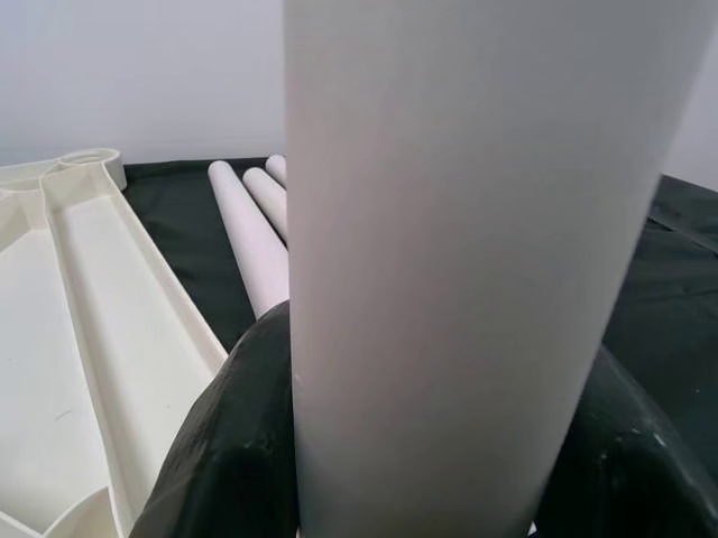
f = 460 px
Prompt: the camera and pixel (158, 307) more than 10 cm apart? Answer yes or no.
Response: yes

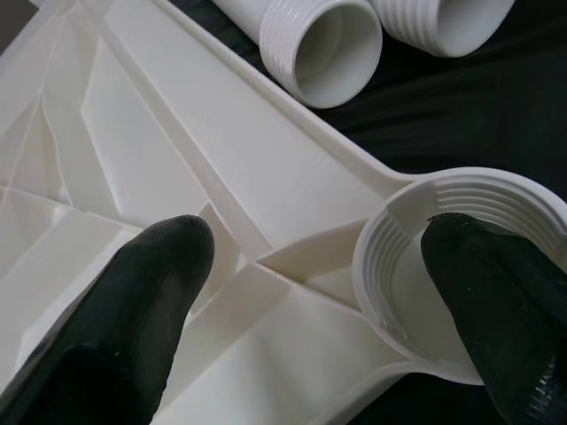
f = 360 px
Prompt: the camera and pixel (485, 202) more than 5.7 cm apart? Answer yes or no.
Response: yes

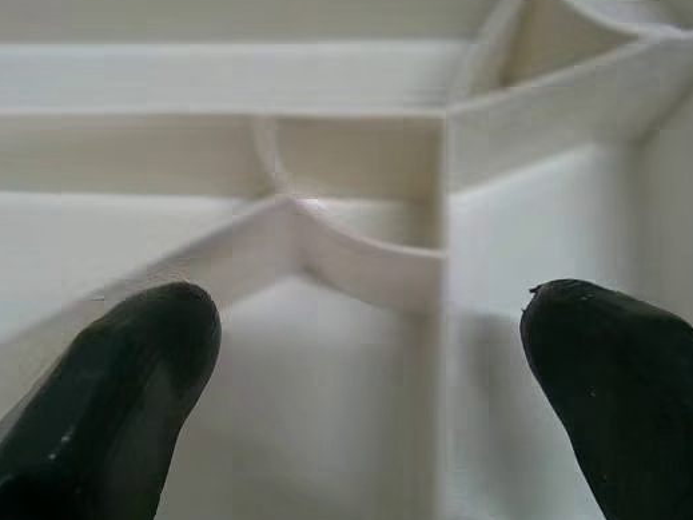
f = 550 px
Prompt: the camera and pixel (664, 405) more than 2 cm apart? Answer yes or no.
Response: yes

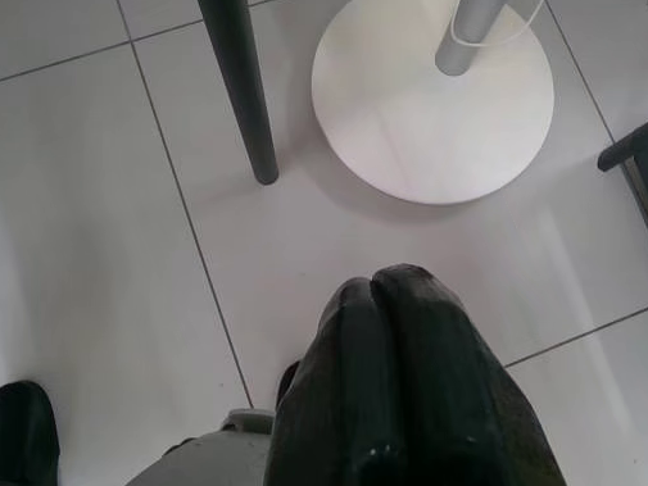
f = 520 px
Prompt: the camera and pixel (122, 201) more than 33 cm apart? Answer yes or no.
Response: yes

